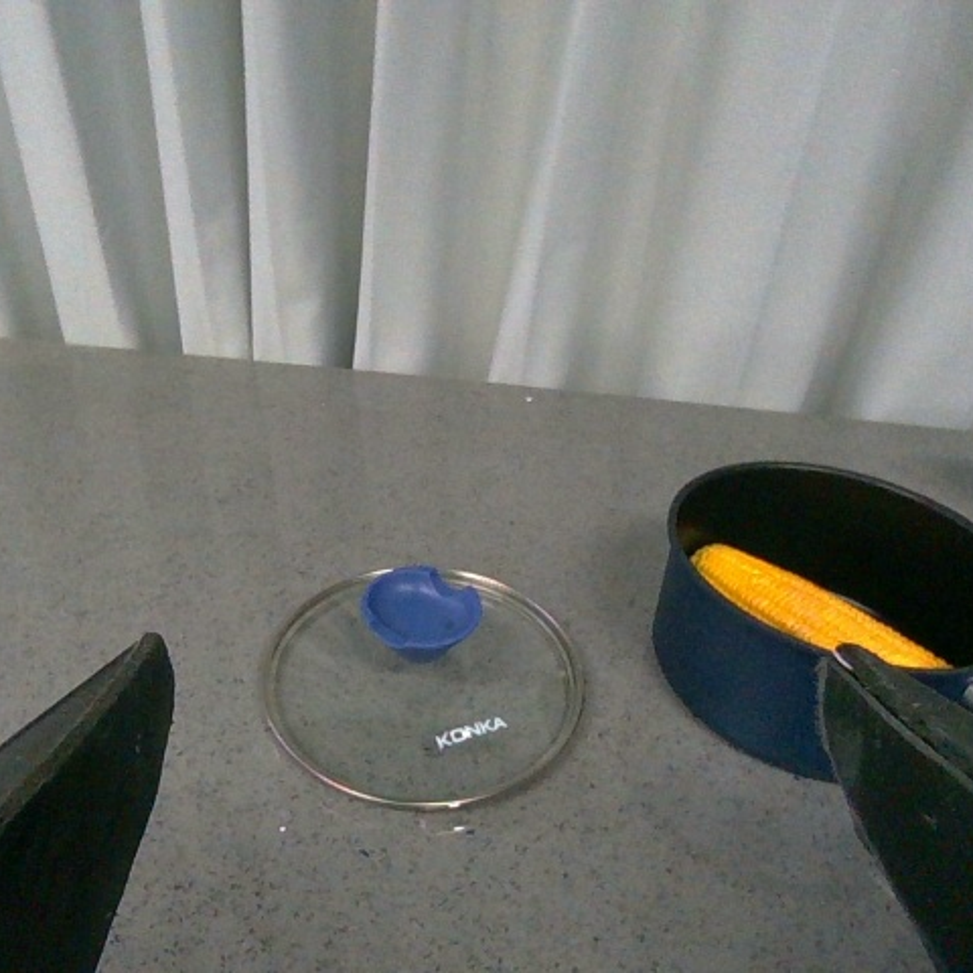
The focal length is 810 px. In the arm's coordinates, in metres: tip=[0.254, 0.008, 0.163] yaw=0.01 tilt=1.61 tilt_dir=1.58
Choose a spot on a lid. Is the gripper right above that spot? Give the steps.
Lid: pixel (426, 688)
Spot straight below the gripper: below the picture
Offset right in the picture ≈ 0.005 m
Offset up in the picture ≈ 0.249 m
Picture right, in the arm's axes = (cos(yaw), sin(yaw)) = (cos(0.01), sin(0.01)) = (1.000, 0.010)
Picture up, in the arm's axes = (-sin(yaw), cos(yaw)) = (-0.010, 1.000)
Move = offset right × picture right + offset up × picture up = 0.005 × (1.000, 0.010) + 0.249 × (-0.010, 1.000) = (0.003, 0.249) m
New position = tip + move = (0.254, 0.008) + (0.003, 0.249) = (0.257, 0.257) m
Length of the move = √(0.003² + 0.249²) = 0.249 m
Lined up (within 0.02 m)? 0.249 ≥ 0.02, so no
